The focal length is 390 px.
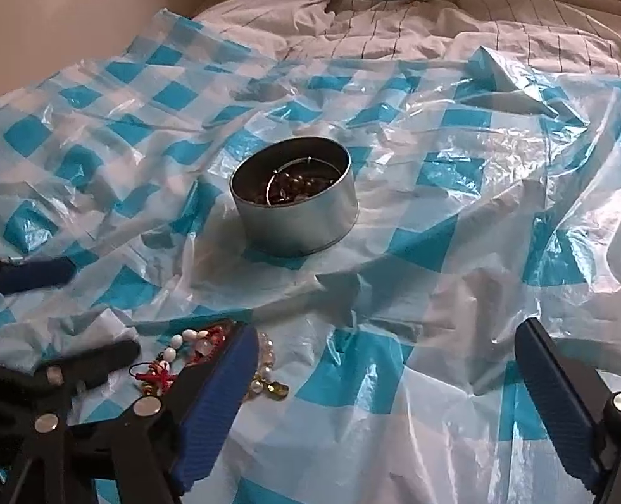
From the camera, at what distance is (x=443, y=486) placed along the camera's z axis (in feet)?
0.444

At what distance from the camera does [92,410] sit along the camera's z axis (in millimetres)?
204

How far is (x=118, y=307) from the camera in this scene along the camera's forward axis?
29.1 centimetres

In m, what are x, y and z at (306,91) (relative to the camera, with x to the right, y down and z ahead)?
(-0.012, -0.233, 0.537)

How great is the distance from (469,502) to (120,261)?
0.325 metres

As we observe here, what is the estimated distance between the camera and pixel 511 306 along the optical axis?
0.668ft

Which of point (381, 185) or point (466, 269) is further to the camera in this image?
point (381, 185)

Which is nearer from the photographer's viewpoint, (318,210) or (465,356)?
(465,356)

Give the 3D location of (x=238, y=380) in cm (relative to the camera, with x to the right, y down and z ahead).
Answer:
(-2.1, 3.6, 10.4)

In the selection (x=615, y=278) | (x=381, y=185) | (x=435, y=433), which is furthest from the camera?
(x=381, y=185)

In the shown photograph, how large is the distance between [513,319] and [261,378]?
146 millimetres

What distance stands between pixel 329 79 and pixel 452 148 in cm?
28.6

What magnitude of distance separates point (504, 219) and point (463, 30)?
0.587 metres

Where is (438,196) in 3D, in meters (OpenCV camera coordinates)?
(0.103, -0.045, 0.303)

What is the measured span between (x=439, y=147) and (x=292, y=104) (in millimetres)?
235

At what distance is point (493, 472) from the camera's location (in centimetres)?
13.5

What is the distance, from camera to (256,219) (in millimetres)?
287

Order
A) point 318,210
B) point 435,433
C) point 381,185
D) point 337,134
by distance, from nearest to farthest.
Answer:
point 435,433 → point 318,210 → point 381,185 → point 337,134

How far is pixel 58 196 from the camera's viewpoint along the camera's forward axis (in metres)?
0.387

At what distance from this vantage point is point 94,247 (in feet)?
1.145

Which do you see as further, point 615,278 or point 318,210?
point 318,210

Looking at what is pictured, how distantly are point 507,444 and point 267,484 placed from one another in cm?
11.0

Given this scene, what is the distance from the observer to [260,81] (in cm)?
58.1
